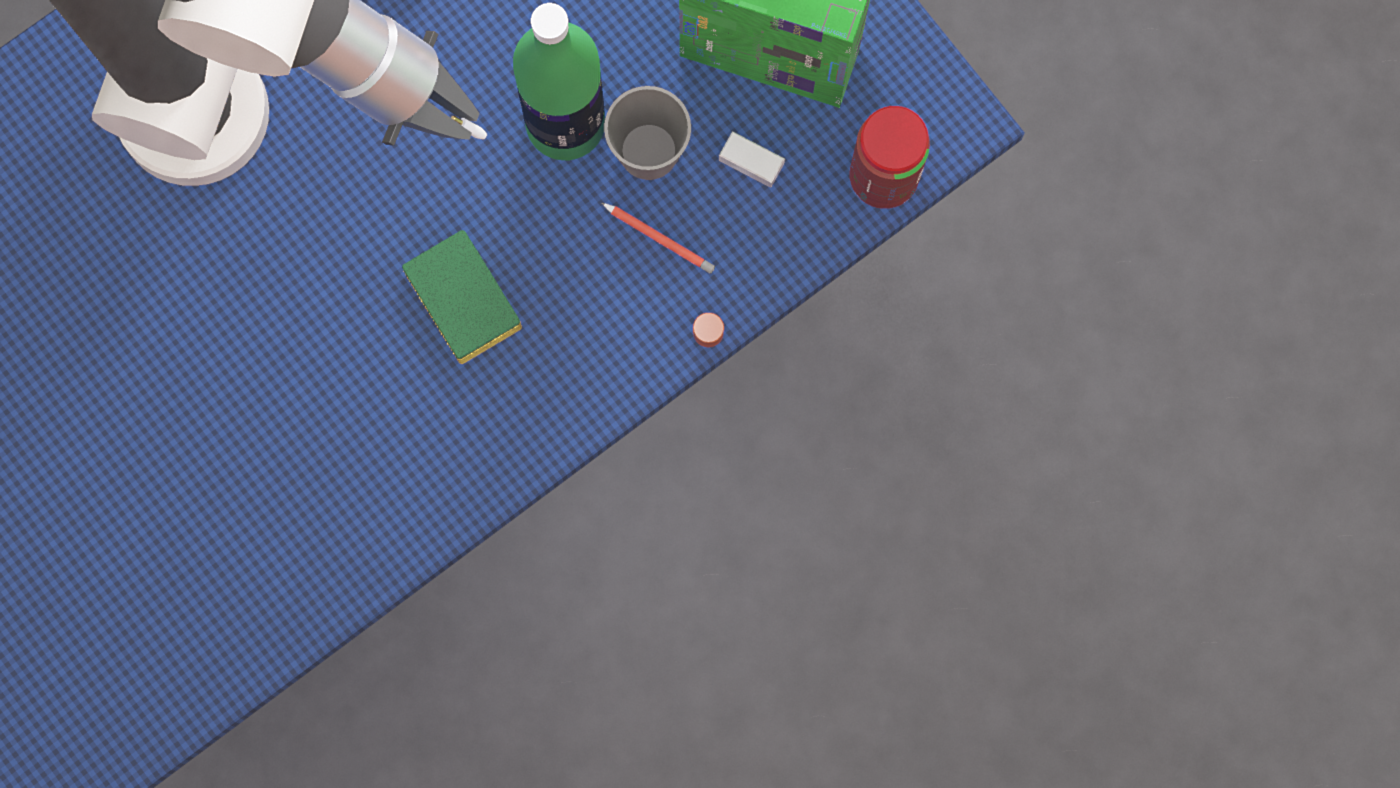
The distance from the camera to the plug at (471, 127) is 7 ft.
The bottle at (559, 86) lies at roughly 8 ft from the camera.
The estimated depth of the pen at (660, 238) from the camera is 8 ft.
The distance from the camera to the jar at (889, 157) is 8 ft.
The surface at (1390, 431) lies at roughly 11 ft from the camera.
